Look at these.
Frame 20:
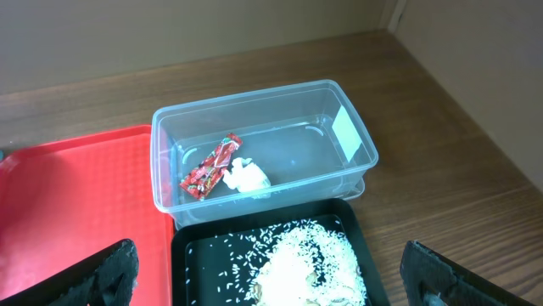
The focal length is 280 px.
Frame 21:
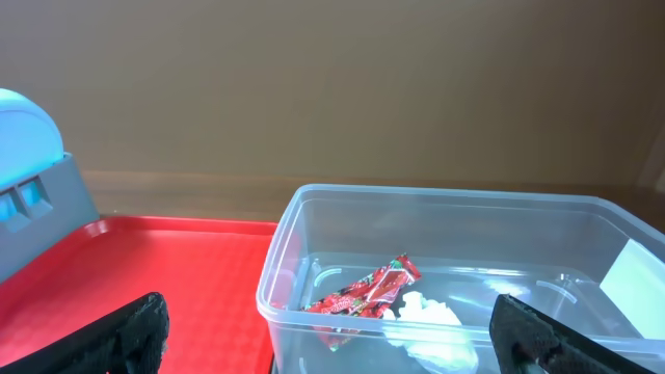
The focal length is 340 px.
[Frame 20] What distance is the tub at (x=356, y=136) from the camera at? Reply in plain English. Somewhere near 43.3 centimetres.
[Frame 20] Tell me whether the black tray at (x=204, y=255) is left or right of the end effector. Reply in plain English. Left, I think.
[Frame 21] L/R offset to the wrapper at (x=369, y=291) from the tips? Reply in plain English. My estimate is 3.8 centimetres to the right.
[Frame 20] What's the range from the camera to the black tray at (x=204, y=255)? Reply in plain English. The depth is 40.7 centimetres.
